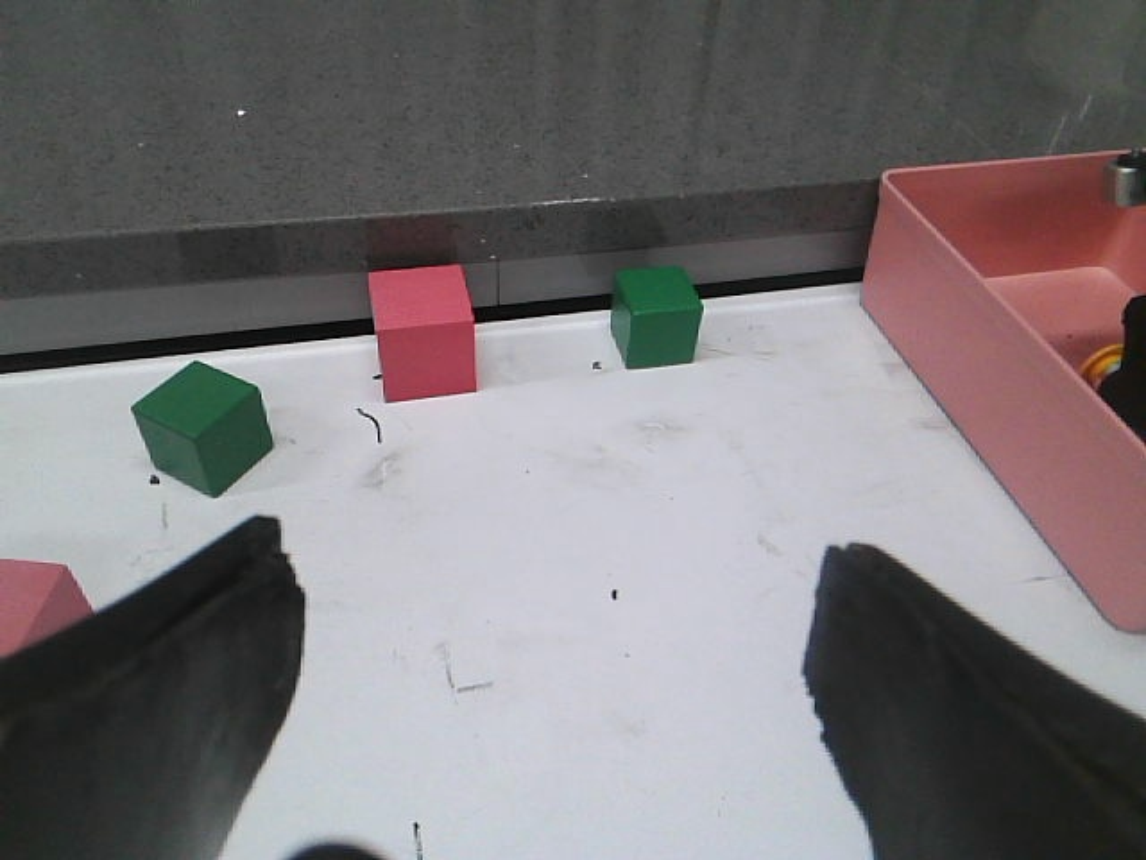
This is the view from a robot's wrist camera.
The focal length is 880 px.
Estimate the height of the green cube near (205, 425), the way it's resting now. Its top is 0.049 m up.
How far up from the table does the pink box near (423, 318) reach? I'd say 0.062 m.
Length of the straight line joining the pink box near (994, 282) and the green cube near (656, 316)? About 0.298 m apart.
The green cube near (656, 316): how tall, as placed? Its top is 0.050 m up.
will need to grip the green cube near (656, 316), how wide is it Around 0.064 m, I'd say.
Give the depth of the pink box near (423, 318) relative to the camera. 0.527 m from the camera.
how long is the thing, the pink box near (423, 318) Around 0.081 m long.
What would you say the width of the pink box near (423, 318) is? It's about 0.056 m across.
